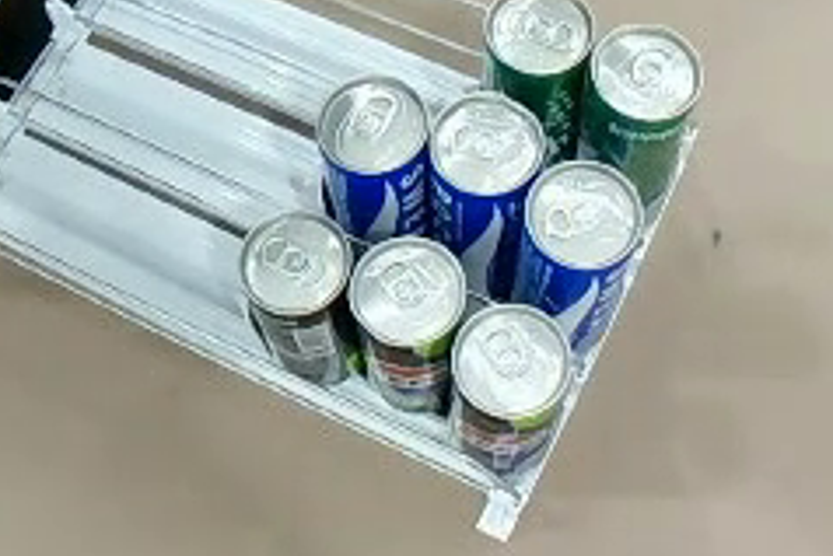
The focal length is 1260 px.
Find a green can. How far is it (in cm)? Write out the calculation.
Pixel: (642, 82)
Opposite edges: (587, 96), (687, 128)
Size in the image = sqrt((687 - 587)**2 + (128 - 96)**2) = 105 px
Real size ~ 4.8 cm
Depth = focal length * real size / size in the image = 1260 * 4.8 / 105 = 57.6 cm
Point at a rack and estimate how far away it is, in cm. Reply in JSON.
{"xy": [120, 176], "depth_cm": 72.6}
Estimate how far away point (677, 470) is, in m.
0.62
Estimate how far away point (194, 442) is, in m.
0.66
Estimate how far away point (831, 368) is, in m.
0.63
